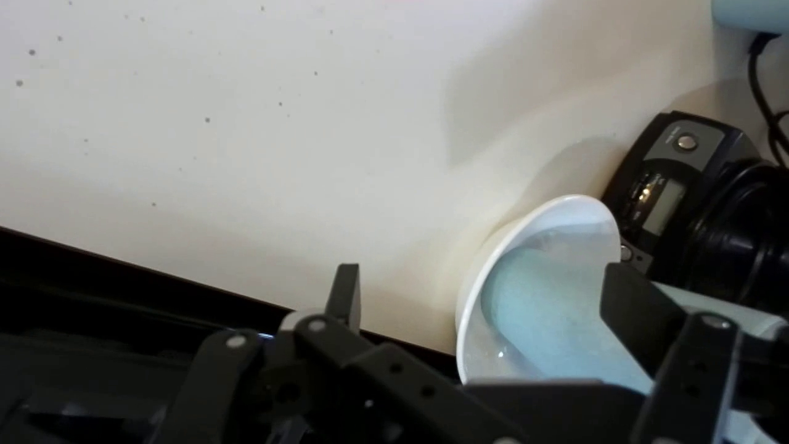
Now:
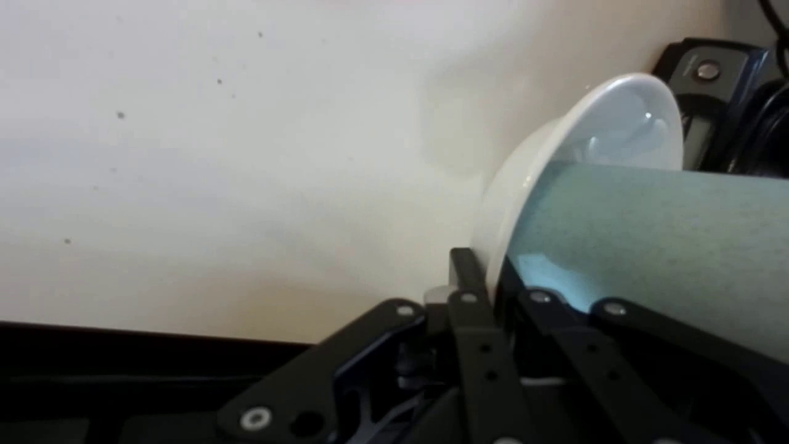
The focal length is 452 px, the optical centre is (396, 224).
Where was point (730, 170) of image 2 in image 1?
[696, 230]
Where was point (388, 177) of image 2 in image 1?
[395, 194]
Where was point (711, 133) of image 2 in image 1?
[682, 196]
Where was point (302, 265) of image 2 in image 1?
[316, 253]
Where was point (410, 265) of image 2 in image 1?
[404, 268]
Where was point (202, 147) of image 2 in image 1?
[257, 151]
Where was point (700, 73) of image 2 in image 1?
[680, 143]
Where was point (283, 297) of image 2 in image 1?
[297, 276]
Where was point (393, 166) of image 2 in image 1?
[401, 185]
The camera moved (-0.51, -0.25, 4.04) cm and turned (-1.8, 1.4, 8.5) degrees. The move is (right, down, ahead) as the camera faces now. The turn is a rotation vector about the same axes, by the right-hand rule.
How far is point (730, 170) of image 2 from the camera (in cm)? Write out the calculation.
In image 1: (696, 230)
Lens distortion: small
Corrected for the turn = (696, 230) rotated by (1.8, -1.4, -8.5) degrees = (677, 173)
Parallax in x = 677 − 730 = -53 px
Pixels from centre = 677 − 396 = 281 px
Depth = (focal length × move right − pixels from centre × move ahead) / parallax = (452 × (-0.51) − 281 × 4.04) / (-53) = (-230.52 − 1135.24) / (-53) = -1365.76 / (-53) = 25.8 cm
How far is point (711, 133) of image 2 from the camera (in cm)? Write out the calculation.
In image 1: (682, 196)
Lens distortion: small
Corrected for the turn = (682, 196) rotated by (1.8, -1.4, -8.5) degrees = (660, 142)
Parallax in x = 660 − 711 = -51 px
Pixels from centre = 660 − 396 = 264 px
Depth = (focal length × move right − pixels from centre × move ahead) / parallax = (452 × (-0.51) − 264 × 4.04) / (-51) = (-230.52 − 1066.56) / (-51) = -1297.08 / (-51) = 25.4 cm
